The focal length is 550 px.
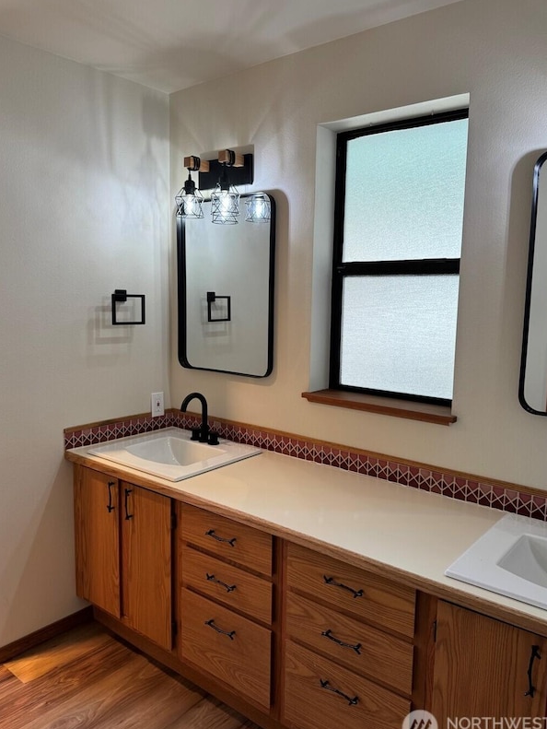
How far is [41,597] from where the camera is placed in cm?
246

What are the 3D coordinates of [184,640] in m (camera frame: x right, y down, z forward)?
(-0.34, 1.05, 2.12)

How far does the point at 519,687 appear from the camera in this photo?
133 centimetres

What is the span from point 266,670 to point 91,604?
1161 mm

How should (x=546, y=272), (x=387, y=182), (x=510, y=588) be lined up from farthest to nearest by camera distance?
(x=387, y=182), (x=546, y=272), (x=510, y=588)

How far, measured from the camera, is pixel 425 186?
213cm

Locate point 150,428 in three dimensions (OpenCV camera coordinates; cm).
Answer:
(-63, 33, 286)

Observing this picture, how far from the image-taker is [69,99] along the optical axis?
2.38m

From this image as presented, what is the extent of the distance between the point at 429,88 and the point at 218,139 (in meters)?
1.03

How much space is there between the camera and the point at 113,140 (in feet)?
8.39

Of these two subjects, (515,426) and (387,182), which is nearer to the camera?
(515,426)

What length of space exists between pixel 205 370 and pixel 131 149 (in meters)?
1.11

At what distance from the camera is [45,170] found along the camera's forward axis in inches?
91.8

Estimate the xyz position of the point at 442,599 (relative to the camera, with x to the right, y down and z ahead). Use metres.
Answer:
(0.43, 0.60, 1.42)

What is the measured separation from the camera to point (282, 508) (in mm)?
1860

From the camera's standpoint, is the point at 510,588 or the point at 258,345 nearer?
the point at 510,588

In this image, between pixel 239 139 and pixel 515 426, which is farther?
pixel 239 139

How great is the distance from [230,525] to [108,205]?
1.58 meters

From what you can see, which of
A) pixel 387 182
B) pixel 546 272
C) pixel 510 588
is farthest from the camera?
pixel 387 182

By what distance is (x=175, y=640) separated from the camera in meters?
2.18

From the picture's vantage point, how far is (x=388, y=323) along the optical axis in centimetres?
228

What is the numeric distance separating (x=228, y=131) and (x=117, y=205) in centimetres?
62

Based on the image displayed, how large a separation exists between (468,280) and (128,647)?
6.87 feet
